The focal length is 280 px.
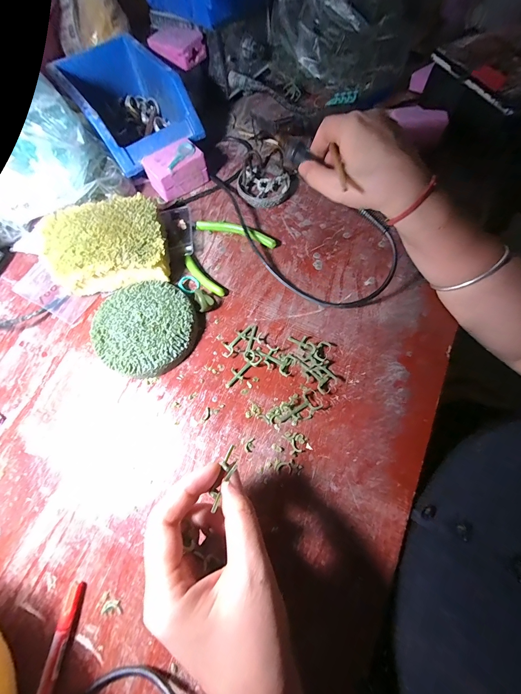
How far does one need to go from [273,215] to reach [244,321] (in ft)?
0.504

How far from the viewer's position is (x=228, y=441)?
0.260 meters

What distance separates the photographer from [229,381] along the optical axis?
27.7 centimetres

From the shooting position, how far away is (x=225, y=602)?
5.80 inches

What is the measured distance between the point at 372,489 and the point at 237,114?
0.540 metres

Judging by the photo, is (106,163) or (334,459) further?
(106,163)

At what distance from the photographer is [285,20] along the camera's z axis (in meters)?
0.385

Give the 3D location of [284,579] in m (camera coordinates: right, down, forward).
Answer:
(0.018, 0.179, 0.216)

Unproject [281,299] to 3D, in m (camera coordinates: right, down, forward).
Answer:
(0.024, -0.054, 0.313)

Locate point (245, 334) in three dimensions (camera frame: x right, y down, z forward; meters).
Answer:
(-0.016, -0.013, 0.294)

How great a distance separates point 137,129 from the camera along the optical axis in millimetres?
398

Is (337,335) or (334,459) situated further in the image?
(337,335)

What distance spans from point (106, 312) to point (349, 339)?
254 millimetres

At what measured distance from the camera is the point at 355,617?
20.8 centimetres

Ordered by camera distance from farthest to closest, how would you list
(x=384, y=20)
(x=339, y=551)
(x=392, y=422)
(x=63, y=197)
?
(x=384, y=20)
(x=63, y=197)
(x=392, y=422)
(x=339, y=551)

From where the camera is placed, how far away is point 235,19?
385 mm

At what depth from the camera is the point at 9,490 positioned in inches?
9.88

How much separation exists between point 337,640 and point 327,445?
132 millimetres

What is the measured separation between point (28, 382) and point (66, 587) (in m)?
0.188

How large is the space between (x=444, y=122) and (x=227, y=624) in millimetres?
530

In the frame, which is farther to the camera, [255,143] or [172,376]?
[255,143]

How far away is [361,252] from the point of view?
33.1 centimetres

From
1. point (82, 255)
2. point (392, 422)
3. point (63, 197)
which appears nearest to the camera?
point (392, 422)
